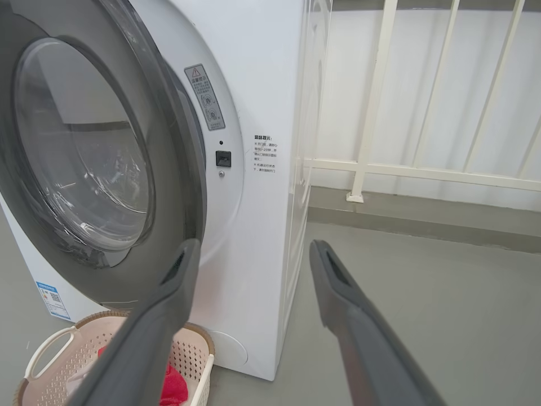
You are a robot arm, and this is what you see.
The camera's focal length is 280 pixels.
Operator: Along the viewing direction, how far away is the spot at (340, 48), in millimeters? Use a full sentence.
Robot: Measured from the camera, the spot at (340, 48) is 1188 mm away.
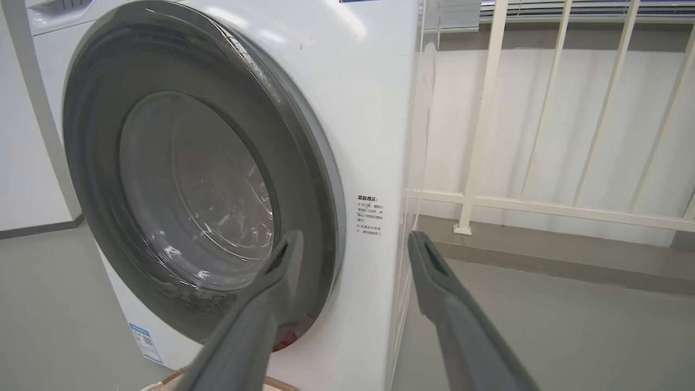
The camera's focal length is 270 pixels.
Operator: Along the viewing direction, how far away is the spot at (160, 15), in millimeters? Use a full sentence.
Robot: Measured from the camera, the spot at (160, 15) is 250 mm away.
